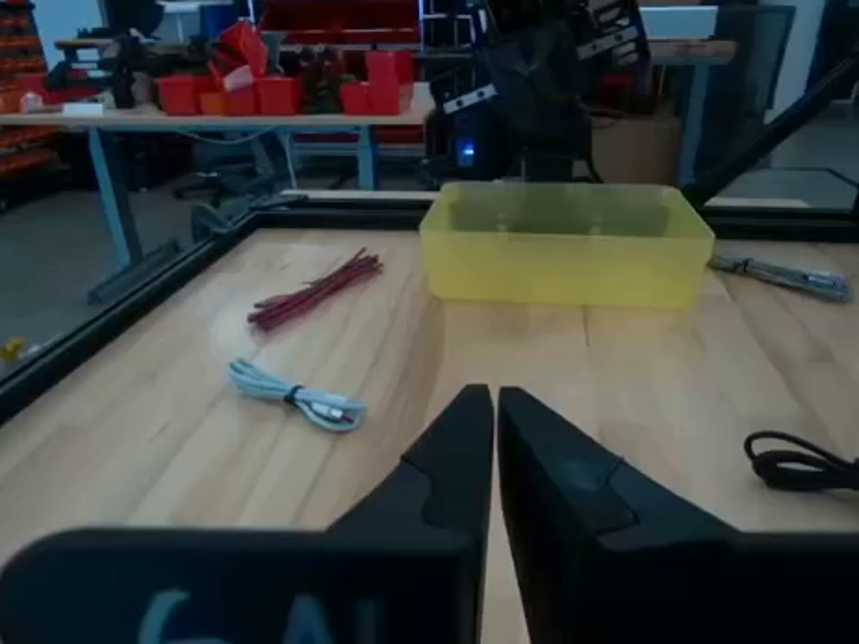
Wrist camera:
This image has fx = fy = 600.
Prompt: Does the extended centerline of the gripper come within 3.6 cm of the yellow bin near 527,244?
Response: nope

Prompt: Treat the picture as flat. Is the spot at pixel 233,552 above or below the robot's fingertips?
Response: In the picture, the spot at pixel 233,552 is below the robot's fingertips.

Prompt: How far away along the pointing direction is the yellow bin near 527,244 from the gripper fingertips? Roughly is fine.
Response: Around 16 in forward.

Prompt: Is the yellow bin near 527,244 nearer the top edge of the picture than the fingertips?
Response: Yep.

